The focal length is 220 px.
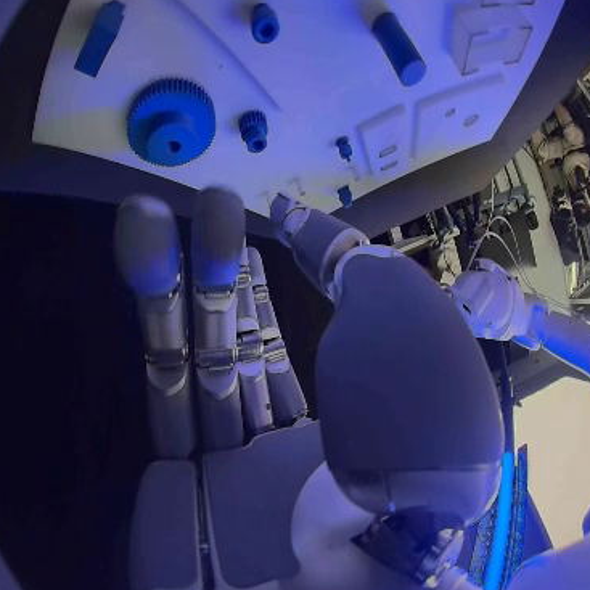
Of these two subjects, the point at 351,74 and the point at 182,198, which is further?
the point at 182,198

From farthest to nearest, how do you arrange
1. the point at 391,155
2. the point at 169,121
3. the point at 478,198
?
the point at 478,198, the point at 391,155, the point at 169,121

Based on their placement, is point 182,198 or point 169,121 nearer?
point 169,121

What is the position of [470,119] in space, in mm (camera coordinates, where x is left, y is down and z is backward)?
(-211, -176, -177)

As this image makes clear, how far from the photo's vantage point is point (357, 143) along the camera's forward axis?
0.212 metres

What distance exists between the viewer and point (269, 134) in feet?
0.552

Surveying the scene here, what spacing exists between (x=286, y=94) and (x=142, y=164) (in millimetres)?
122

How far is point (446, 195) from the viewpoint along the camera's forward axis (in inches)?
18.81

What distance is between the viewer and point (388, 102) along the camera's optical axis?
158mm

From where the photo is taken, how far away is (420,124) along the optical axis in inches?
7.25

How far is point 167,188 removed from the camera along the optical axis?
0.602ft

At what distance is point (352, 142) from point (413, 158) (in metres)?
0.114

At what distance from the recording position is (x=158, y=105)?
0.095 m

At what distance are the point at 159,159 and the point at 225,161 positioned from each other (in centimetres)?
7.0

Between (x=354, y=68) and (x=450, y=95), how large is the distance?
0.123 m

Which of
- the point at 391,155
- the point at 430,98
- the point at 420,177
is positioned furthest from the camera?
the point at 420,177

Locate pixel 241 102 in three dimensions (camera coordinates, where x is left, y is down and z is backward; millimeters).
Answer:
(40, -110, -130)

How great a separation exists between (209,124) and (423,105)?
19.9 cm

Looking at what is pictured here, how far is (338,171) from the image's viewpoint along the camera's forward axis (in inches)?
10.10

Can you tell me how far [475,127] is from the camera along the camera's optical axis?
7.56 inches

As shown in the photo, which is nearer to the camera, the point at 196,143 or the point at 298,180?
the point at 196,143

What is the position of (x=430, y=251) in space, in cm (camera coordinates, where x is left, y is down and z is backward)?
(-109.3, -29.0, -153.0)

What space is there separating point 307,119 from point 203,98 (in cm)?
9.0
